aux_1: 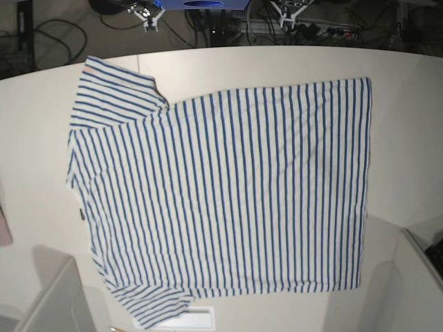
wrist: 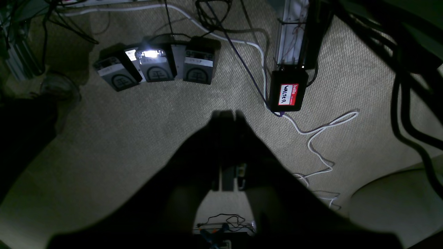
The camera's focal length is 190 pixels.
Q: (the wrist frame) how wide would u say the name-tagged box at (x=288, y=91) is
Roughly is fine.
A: 10 centimeters
